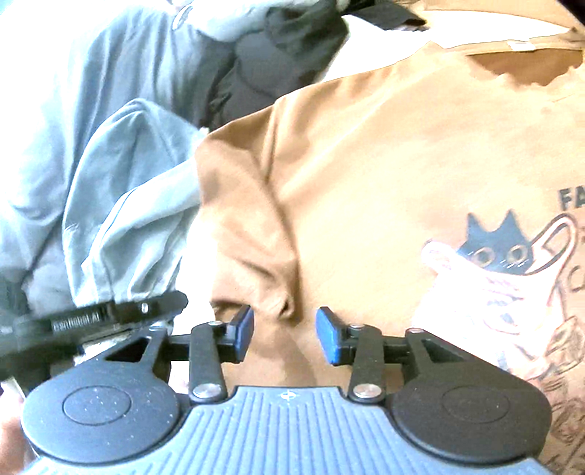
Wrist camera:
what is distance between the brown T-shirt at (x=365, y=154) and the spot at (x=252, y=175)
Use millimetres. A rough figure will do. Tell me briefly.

Around 101 mm.

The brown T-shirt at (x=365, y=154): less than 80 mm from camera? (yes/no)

no

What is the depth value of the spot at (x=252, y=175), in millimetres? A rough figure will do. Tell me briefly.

Looks like 237 mm.

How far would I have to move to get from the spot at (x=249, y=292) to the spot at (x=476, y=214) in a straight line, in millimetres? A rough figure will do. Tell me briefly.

Best guess: 162 mm.

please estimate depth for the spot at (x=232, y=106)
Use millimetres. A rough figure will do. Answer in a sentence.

I'd say 334 mm.

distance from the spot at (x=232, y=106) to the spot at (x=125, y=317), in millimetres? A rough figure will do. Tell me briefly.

Roughly 302 mm.

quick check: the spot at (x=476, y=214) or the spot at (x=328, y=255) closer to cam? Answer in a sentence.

That would be the spot at (x=476, y=214).

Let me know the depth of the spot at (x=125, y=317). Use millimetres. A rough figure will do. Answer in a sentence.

It's roughly 178 mm from the lens.

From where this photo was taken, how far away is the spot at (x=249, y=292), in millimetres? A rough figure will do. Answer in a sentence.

It's about 195 mm away.

